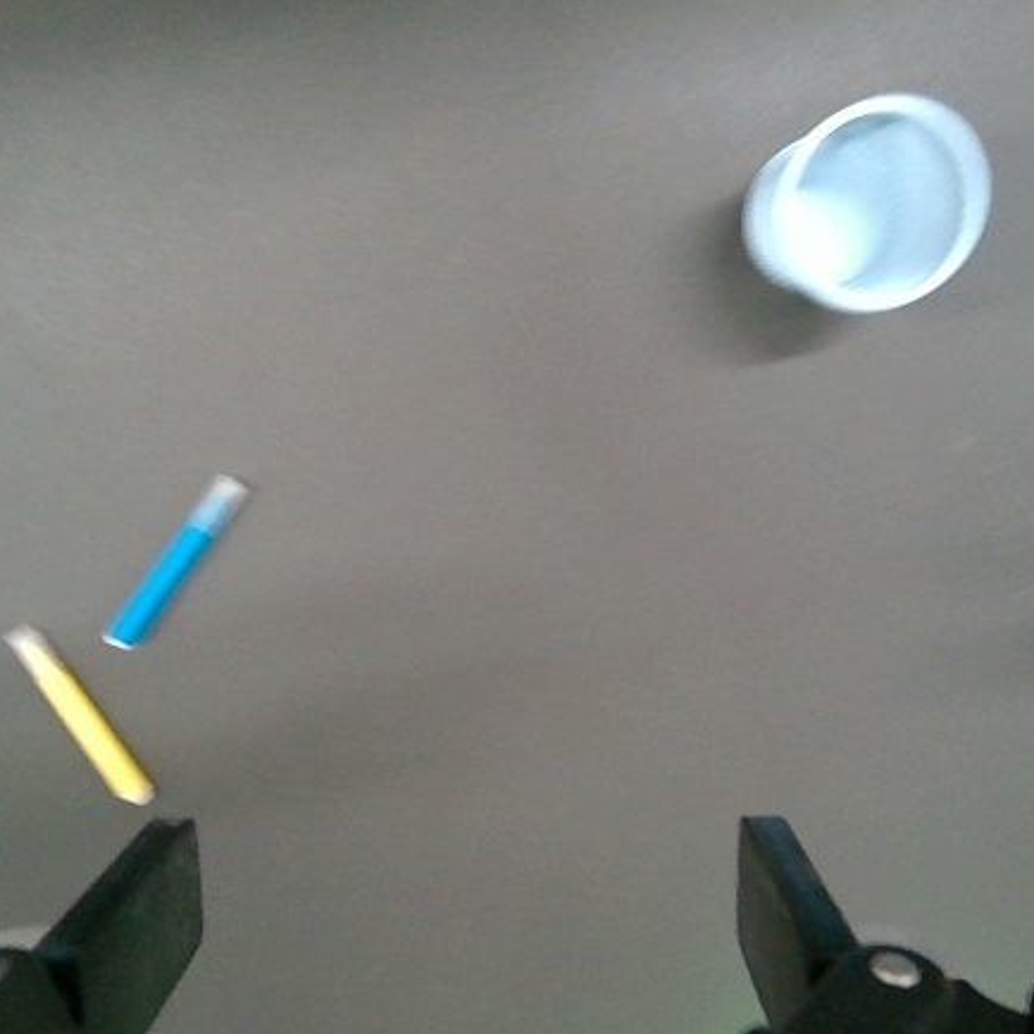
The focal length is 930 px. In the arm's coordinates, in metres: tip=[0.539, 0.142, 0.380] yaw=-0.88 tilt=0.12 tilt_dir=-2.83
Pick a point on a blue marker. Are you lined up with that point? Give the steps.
Blue marker: pixel (210, 515)
Where the gripper would land: (516, 477)
Offset right in the picture ≈ -0.184 m
Offset up in the picture ≈ -0.022 m
Picture right, in the arm's axes = (cos(yaw), sin(yaw)) = (cos(-0.88), sin(-0.88)) = (0.637, -0.771)
Picture up, in the arm's axes = (-sin(yaw), cos(yaw)) = (0.771, 0.637)
Move = offset right · picture right + offset up · picture up = -0.184 · (0.637, -0.771) + (-0.022) · (0.771, 0.637) = (-0.134, 0.128) m
Target = tip + move = (0.539, 0.142) + (-0.134, 0.128) = (0.405, 0.270) m
Length of the move = √((-0.134)² + 0.128²) = 0.185 m
Lined up (within 0.02 m)? 0.185 ≥ 0.02, so no
